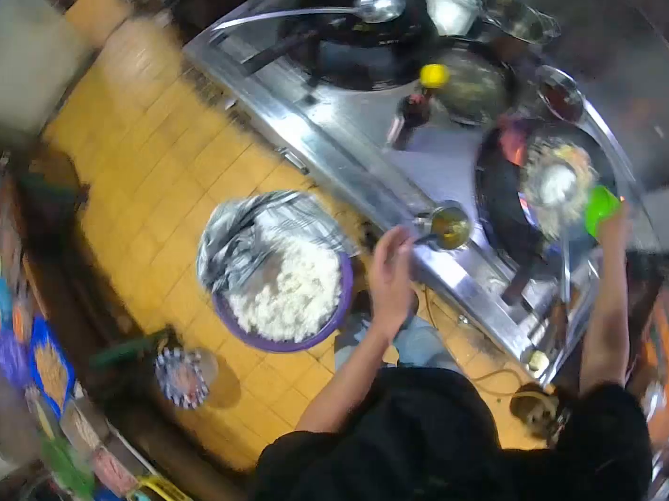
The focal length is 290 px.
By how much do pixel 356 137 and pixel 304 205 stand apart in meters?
0.22

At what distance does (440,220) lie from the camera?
0.66m

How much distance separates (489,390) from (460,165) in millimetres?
1296

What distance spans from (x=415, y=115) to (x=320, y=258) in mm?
416

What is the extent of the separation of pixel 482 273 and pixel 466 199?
20.9 centimetres

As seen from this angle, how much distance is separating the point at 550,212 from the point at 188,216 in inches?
57.20

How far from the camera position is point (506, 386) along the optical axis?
1280 mm

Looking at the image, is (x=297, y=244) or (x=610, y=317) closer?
(x=610, y=317)

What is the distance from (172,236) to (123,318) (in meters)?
0.53

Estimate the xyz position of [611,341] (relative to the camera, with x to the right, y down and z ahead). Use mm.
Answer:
(398, 140, 263)

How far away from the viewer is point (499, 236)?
2.093ft

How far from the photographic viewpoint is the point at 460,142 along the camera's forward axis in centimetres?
65.1

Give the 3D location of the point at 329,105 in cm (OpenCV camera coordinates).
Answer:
(-2.2, -37.6, 69.3)

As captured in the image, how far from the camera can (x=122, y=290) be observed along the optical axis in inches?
57.46

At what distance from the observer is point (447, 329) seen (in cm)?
134.5

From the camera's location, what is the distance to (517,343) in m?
0.61

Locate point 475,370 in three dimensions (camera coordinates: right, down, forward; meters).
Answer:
(0.728, 0.645, 1.317)

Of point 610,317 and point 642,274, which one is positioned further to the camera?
point 642,274

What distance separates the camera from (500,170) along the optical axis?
62.3 centimetres

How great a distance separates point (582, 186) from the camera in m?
0.57
